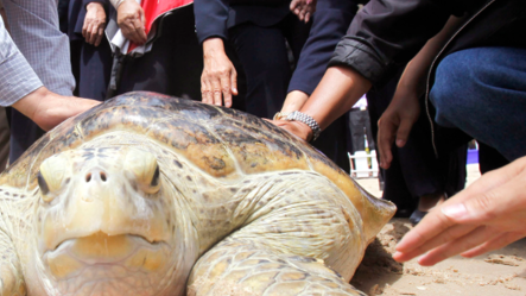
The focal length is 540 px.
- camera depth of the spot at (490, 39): 110.0 centimetres.
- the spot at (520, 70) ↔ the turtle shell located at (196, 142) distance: 66.4 centimetres.
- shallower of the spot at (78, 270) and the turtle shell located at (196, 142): The spot at (78, 270).
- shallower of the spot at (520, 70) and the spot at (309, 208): The spot at (309, 208).
